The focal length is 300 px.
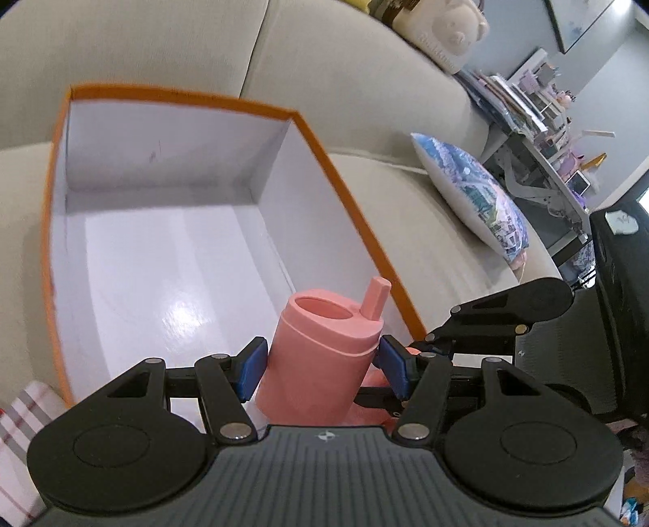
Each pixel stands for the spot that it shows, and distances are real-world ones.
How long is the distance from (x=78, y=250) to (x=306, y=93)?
408mm

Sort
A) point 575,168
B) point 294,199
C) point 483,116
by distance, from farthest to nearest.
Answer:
point 575,168, point 483,116, point 294,199

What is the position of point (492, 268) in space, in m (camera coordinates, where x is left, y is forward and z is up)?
(-0.357, 0.586, 0.005)

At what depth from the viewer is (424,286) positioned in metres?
0.405

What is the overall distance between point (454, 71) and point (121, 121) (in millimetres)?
806

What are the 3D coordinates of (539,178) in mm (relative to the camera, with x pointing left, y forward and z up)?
(-848, 949, 370)

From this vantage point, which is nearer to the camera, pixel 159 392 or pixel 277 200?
pixel 159 392

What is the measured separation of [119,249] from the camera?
0.205 m

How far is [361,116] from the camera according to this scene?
0.528 m

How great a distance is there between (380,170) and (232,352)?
46.2 cm

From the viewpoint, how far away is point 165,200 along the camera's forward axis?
253mm

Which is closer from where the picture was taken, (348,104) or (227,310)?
(227,310)

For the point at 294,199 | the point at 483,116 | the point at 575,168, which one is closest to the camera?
the point at 294,199

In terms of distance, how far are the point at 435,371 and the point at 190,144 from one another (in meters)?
0.255

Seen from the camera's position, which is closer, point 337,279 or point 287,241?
point 337,279

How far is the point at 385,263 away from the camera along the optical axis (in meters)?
0.209

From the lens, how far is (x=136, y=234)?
221mm

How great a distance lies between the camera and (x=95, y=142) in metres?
0.166

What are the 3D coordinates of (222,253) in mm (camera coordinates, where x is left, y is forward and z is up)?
(95, 263, 16)

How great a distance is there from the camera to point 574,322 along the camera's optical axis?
118 millimetres

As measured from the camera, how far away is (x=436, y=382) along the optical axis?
0.080 m

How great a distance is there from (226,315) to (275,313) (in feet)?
0.149

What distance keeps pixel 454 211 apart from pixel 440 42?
0.423 meters
